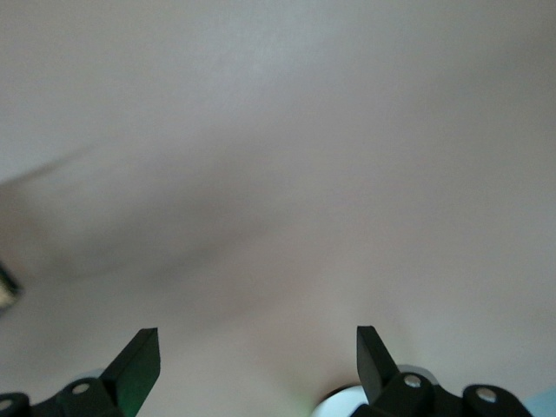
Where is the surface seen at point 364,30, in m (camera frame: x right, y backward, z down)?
(0.117, -0.462, -0.248)

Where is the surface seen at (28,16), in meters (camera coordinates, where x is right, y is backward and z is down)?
(-0.309, -0.410, -0.238)

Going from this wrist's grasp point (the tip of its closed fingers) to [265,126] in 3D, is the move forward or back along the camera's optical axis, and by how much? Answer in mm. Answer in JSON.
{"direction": "forward", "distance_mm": 321}

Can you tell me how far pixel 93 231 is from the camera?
0.50m

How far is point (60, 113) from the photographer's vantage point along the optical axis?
17.60 inches

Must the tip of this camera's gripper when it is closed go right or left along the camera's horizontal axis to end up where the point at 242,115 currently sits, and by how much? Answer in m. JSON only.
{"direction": "left", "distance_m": 0.042}

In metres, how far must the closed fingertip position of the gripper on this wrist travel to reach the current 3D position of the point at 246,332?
0.46

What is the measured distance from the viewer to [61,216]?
0.49 meters

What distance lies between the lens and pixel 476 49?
1.601 ft

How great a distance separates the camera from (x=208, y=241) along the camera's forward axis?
20.81 inches

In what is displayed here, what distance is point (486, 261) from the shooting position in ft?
1.99

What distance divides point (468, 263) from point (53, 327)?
0.72 meters

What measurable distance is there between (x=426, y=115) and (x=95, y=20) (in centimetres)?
47.4

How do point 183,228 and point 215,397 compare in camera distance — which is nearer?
point 183,228

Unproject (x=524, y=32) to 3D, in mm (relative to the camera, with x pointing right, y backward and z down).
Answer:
(358, -489, -260)

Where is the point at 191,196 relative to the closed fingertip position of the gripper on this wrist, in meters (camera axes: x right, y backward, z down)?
(-0.122, -0.340, -0.079)

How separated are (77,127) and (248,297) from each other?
362 mm

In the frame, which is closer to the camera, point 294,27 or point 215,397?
point 294,27

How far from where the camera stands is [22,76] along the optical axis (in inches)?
16.87

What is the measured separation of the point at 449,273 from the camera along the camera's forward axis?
0.60 m

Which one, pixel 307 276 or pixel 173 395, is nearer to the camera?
pixel 307 276

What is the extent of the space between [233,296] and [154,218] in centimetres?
18.3

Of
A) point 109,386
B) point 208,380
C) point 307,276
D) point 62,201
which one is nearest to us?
point 109,386

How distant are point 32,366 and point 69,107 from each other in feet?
1.43

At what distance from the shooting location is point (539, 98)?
0.52 meters

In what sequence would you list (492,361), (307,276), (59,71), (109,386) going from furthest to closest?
1. (492,361)
2. (307,276)
3. (59,71)
4. (109,386)

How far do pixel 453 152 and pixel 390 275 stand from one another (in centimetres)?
23.1
